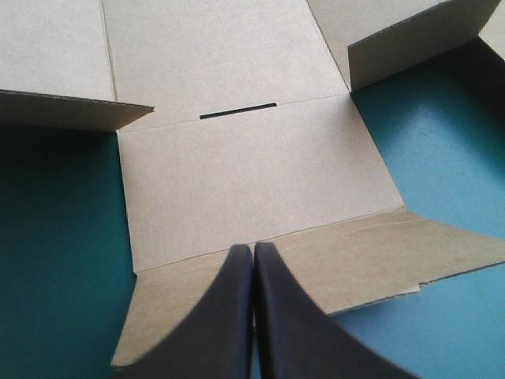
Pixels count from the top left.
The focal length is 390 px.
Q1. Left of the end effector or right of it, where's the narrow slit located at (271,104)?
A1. I'd say right.

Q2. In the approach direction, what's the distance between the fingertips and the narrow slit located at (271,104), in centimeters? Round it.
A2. About 20 cm, forward only.

